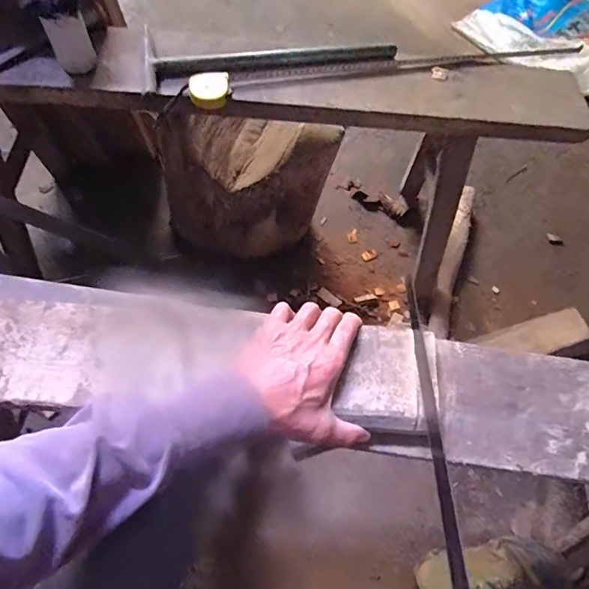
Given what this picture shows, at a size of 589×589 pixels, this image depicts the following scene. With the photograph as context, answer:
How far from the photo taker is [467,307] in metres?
1.062

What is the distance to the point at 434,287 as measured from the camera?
1020 mm

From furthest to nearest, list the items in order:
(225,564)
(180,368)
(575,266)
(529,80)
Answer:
(575,266)
(225,564)
(529,80)
(180,368)

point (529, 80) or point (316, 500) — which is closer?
point (529, 80)

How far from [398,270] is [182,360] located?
81.1 centimetres

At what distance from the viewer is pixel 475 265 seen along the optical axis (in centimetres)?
111.4

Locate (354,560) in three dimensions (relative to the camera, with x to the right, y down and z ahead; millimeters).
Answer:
(112, 500, 802)

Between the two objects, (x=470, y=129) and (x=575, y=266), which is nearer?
(x=470, y=129)

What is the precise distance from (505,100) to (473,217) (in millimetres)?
521

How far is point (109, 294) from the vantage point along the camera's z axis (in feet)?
1.575

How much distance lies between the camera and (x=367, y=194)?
123.9 cm

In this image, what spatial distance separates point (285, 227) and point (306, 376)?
1.988ft

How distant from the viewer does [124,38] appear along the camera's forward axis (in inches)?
26.38

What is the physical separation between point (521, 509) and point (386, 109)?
0.820 m

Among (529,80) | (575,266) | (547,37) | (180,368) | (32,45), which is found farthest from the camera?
(547,37)

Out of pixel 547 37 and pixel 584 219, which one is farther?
pixel 547 37

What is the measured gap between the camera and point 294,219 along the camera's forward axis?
94.0 cm

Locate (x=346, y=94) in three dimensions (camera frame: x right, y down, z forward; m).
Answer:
(0.084, -0.322, 0.687)

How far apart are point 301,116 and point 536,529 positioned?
90.8 centimetres

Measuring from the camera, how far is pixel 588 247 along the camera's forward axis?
1.176 m

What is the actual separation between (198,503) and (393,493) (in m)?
0.378

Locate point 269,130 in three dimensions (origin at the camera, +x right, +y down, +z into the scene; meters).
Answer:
(-0.053, -0.349, 0.904)

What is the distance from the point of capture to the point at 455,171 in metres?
0.789
